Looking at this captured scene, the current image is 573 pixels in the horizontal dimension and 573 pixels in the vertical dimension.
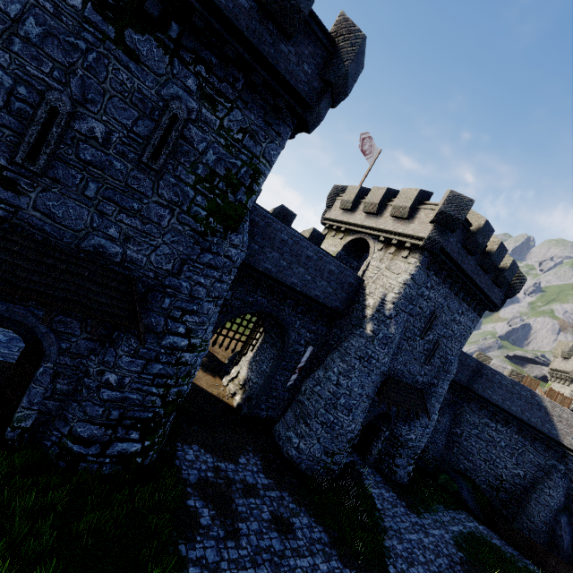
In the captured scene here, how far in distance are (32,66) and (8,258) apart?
4.66m

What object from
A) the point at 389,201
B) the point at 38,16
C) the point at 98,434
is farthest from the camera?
the point at 389,201

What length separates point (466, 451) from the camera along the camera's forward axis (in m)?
25.1

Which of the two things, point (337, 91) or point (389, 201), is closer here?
point (337, 91)

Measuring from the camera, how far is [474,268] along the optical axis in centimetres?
1780

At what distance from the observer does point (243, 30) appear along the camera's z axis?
26.6 ft

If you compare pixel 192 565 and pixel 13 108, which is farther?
pixel 192 565

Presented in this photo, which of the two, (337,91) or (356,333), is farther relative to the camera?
(356,333)

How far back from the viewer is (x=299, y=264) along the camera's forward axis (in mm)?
15547

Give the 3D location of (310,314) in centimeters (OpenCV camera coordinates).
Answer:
(146, 174, 1769)

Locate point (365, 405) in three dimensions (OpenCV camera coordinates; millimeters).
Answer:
(4529, 6780, 16375)

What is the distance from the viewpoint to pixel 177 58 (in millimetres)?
8062

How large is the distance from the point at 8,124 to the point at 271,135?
7.04 metres

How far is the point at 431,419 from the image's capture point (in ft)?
68.1

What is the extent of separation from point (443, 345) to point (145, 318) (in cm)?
1902

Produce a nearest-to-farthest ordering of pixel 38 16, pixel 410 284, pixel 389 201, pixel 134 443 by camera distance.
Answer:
pixel 38 16 → pixel 134 443 → pixel 410 284 → pixel 389 201

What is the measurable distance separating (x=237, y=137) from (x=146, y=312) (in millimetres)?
6553

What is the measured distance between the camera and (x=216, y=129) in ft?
29.8

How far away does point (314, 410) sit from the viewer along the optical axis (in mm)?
16219

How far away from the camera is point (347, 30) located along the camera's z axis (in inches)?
371

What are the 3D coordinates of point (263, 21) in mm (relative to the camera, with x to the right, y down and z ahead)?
(-663, -7709, 8320)

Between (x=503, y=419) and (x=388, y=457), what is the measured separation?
12.0 metres

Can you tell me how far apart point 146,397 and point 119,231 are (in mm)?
5680
